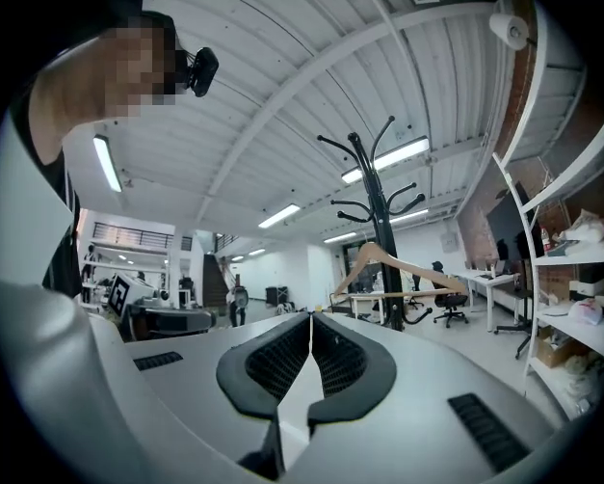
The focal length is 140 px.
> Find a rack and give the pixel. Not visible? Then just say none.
[382, 228]
